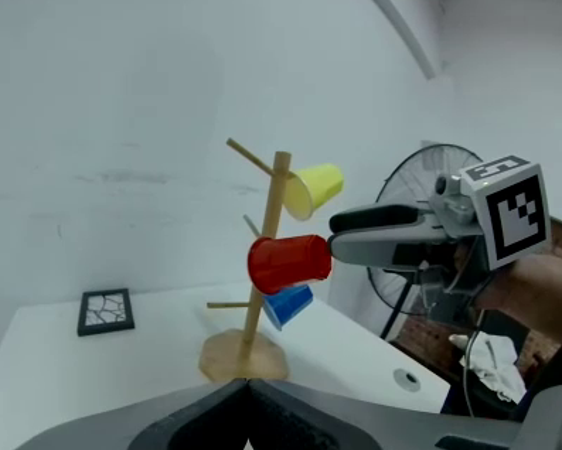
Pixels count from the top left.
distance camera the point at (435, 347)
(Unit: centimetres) 144.1
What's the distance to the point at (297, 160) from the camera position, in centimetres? 71.1
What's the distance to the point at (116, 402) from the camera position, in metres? 0.169
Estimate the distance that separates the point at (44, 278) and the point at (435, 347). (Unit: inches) 91.8
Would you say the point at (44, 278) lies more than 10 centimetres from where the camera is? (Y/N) Y
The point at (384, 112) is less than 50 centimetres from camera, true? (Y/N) N
